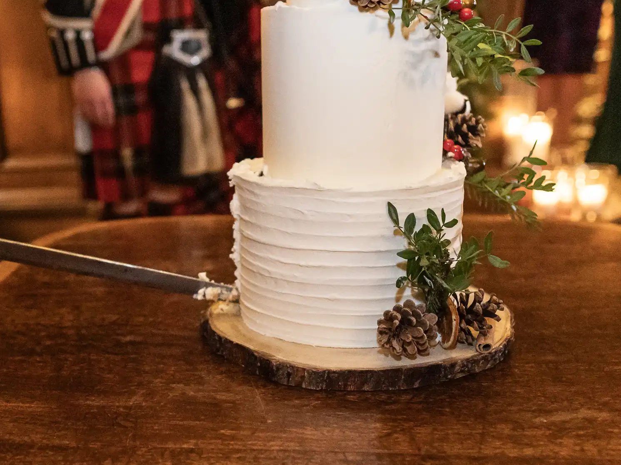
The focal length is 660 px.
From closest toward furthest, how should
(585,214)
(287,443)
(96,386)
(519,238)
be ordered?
(287,443)
(96,386)
(519,238)
(585,214)

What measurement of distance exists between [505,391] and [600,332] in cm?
19

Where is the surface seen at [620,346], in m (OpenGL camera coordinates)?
(0.32, -0.12, -0.69)

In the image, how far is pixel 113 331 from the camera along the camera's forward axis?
74 cm

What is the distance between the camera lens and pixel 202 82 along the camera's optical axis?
1332 mm

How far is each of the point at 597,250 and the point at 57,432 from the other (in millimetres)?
801

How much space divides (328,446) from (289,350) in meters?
0.15

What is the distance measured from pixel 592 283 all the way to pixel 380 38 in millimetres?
475

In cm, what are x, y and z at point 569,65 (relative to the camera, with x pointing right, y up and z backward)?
(73, 48, -188)

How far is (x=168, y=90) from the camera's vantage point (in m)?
1.32

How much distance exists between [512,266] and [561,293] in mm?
106

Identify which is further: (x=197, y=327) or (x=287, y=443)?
(x=197, y=327)

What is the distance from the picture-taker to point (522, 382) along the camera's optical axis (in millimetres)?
618

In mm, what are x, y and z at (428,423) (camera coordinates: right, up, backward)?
(97, -158, -547)

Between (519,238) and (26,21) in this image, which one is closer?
(519,238)

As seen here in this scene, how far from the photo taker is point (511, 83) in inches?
91.1

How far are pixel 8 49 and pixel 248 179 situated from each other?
2013 mm

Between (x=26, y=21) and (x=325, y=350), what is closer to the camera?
(x=325, y=350)

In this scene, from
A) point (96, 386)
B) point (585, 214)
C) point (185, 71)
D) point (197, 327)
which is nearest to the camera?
point (96, 386)

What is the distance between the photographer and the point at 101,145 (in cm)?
137

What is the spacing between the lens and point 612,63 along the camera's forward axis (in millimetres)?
1915

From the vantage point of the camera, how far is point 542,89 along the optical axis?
7.60 ft

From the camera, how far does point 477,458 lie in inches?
19.5
